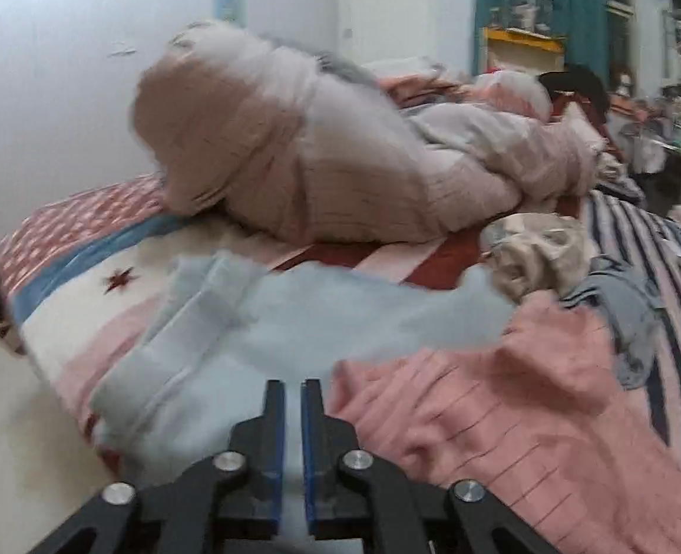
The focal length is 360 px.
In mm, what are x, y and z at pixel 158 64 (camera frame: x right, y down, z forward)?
(-196, -248, 322)

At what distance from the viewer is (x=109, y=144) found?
158.2 centimetres

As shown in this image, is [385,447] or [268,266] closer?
[385,447]

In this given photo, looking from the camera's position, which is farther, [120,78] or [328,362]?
[120,78]

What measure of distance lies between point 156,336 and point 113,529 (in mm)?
127

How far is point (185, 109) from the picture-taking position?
1.143 feet

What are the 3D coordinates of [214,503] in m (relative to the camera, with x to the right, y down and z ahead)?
(-0.024, 0.046, 0.059)

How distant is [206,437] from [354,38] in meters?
3.691

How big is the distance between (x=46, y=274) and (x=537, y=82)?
3.888 ft

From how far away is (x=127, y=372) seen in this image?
125 millimetres

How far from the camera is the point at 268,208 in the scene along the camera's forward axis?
1.479 ft

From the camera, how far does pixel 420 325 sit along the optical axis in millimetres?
236

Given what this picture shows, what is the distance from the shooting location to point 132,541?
4.8cm

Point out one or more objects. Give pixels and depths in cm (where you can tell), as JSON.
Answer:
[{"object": "pink pants", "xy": [531, 418]}, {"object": "light blue garment", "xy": [237, 342], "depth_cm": 20.7}, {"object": "rumpled beige duvet", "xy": [325, 147], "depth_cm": 42.4}]

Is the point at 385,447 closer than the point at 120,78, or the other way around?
the point at 385,447

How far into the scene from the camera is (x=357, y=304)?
0.260 metres

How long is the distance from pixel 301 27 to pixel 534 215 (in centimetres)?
295.3

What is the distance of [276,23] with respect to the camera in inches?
91.51
